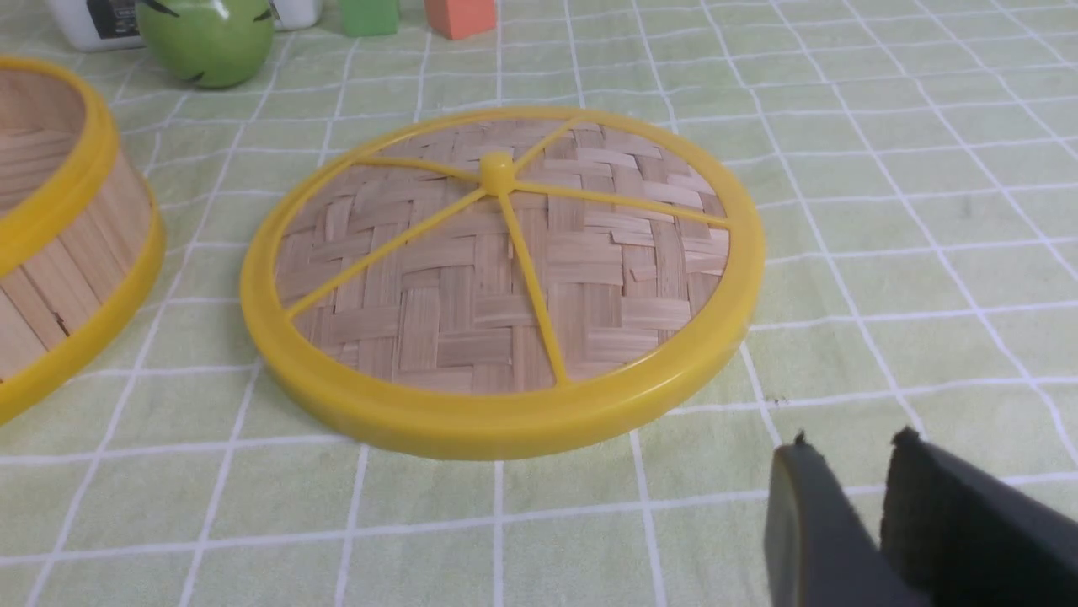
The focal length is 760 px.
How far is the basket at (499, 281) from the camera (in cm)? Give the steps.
Actual size ≈ 20.9 cm
Edges: (249, 326), (762, 241)
Size in the image = sqrt((762 - 249)^2 + (326 - 241)^2) = 520 px
Depth = focal length * actual size / size in the image = 760 * 20.9 / 520 = 30.5 cm
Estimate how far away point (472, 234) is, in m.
0.309
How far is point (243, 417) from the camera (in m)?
0.290
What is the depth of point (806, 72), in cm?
45.8
